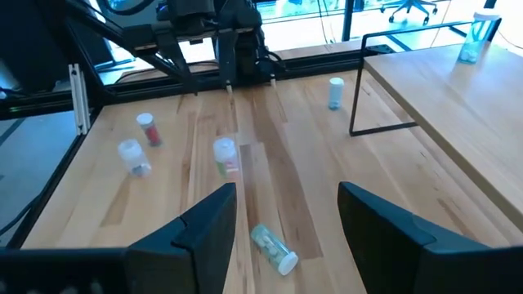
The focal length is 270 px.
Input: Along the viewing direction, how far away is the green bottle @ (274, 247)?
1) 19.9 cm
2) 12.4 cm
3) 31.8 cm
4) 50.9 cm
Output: 3
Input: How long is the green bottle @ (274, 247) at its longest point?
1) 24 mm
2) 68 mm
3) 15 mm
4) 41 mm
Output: 2
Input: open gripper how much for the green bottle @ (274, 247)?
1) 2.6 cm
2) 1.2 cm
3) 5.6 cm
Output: 1
